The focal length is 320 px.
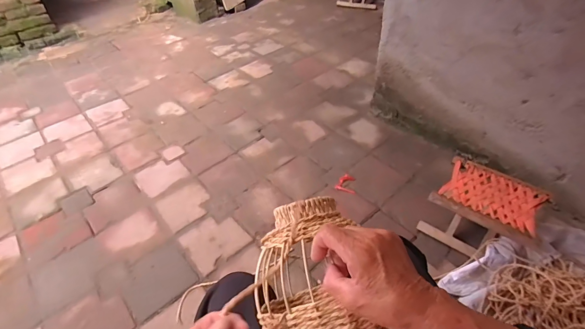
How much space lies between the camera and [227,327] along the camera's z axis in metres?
0.311

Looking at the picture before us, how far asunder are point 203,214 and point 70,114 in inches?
41.75

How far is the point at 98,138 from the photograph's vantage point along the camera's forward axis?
150.0 centimetres

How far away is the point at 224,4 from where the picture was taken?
2.548 metres

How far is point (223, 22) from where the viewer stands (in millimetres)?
2521

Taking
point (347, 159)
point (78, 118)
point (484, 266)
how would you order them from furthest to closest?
point (78, 118) > point (347, 159) > point (484, 266)

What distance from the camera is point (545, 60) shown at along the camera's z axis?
942 millimetres

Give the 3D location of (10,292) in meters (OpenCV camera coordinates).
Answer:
(-0.869, 0.394, 0.989)

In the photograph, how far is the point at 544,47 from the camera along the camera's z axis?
0.927 metres

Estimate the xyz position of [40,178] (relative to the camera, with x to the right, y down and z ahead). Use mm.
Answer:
(-1038, 59, 1321)

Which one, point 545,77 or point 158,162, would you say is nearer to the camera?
point 545,77

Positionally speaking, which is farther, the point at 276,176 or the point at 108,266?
the point at 276,176

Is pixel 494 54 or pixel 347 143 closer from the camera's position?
pixel 494 54

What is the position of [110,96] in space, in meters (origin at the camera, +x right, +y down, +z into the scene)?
(-1.003, -0.377, 1.771)

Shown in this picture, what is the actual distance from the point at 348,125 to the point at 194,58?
118.1 cm

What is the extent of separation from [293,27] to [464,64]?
154.5 centimetres

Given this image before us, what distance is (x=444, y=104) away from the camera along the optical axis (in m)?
1.279

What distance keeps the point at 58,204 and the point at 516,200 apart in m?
1.585

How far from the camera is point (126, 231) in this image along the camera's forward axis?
1.127 m

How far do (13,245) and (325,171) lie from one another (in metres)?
1.140

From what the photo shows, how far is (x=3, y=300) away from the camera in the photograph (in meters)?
0.971

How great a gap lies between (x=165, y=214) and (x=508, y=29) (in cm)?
128.4

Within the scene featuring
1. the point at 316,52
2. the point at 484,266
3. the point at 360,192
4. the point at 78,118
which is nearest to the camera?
the point at 484,266
